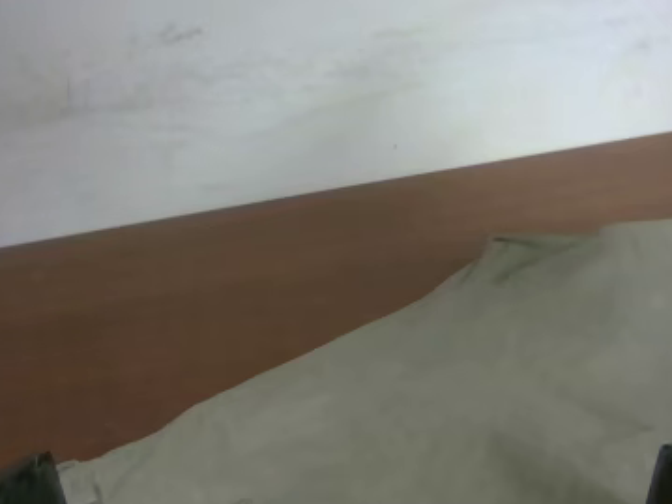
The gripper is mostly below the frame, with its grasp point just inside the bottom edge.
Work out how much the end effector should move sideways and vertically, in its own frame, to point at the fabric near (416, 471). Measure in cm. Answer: Shift 2.8 centimeters to the right and 15.7 centimeters down.
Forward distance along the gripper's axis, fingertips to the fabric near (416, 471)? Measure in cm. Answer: 16.2 centimeters or so.
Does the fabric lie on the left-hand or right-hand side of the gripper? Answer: Right, as far as I can tell.
